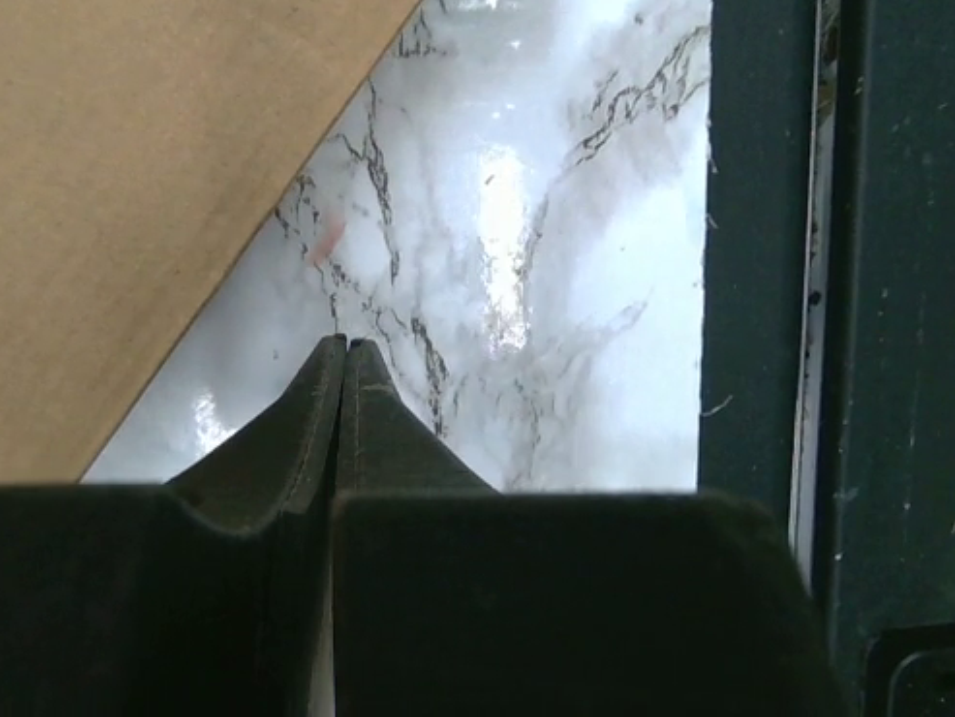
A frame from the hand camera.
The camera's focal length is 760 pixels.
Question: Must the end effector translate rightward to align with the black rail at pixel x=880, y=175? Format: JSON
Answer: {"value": true}

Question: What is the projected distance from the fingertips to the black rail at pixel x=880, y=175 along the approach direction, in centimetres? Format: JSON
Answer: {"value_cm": 5.4}

